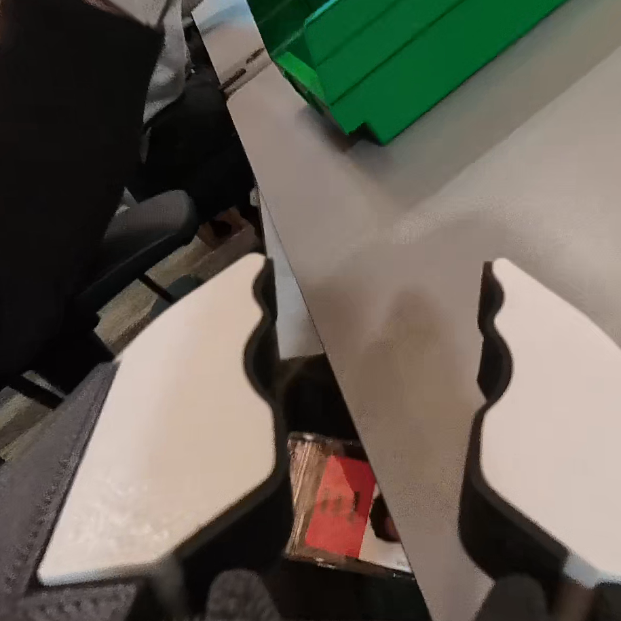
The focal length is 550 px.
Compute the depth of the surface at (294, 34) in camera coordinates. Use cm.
roughly 51.2 centimeters

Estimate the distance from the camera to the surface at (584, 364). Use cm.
roughly 8.9 centimeters

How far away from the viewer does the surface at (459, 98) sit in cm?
roughly 37.2 centimeters

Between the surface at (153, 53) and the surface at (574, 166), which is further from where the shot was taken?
the surface at (153, 53)

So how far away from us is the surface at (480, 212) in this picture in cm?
roughly 28.6 centimeters

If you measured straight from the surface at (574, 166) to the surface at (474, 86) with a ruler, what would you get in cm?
roughly 13.6 centimeters

